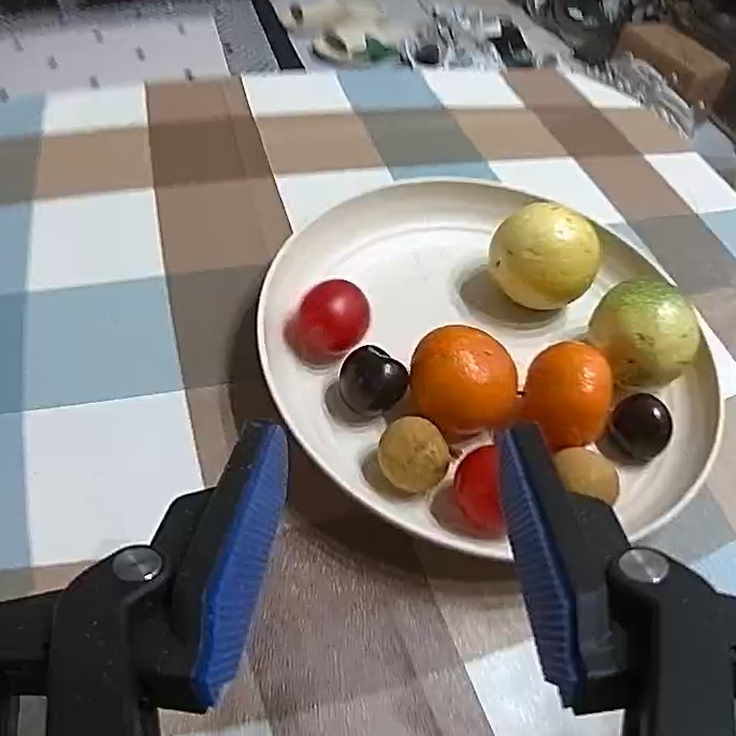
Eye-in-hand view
1. Exchanging the red tomato @ (332, 318) with the brown round fruit @ (582, 468), does the brown round fruit @ (582, 468) travel toward the image's right or left side?
left
2. If the red tomato @ (332, 318)'s image x-coordinate (increasing rightward) were mistakenly reported using the green fruit @ (641, 323)'s, would the value be too large or too small?
too large
